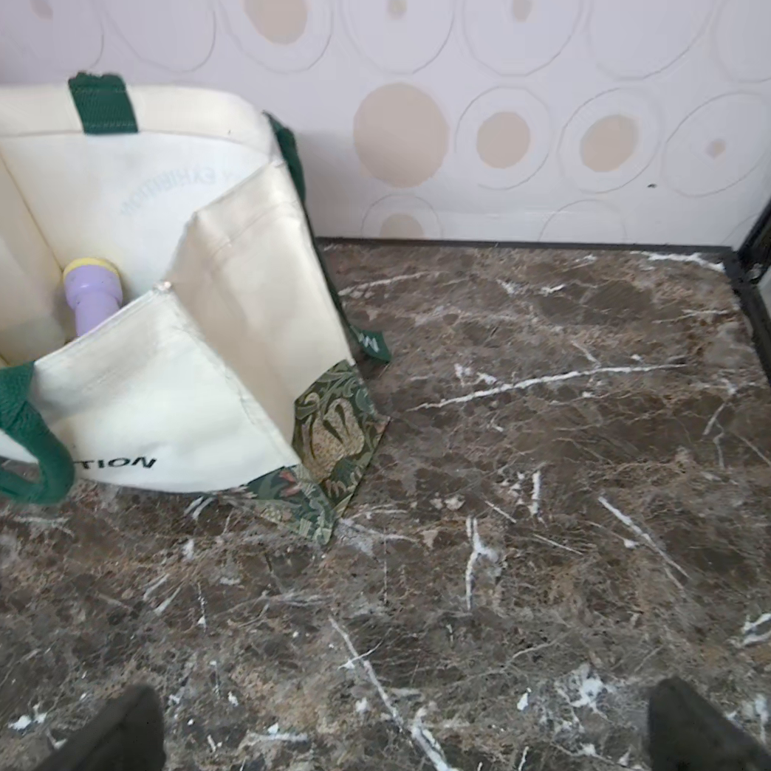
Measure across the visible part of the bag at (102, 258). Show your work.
Actual size ≈ 27.7 cm
Edge pixels: (71, 483), (126, 86)
Size in the image = √((126 − 71)² + (483 − 86)²) = 401 px
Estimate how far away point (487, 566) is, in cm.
39.6
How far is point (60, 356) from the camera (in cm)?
22.5
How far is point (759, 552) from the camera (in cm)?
39.5
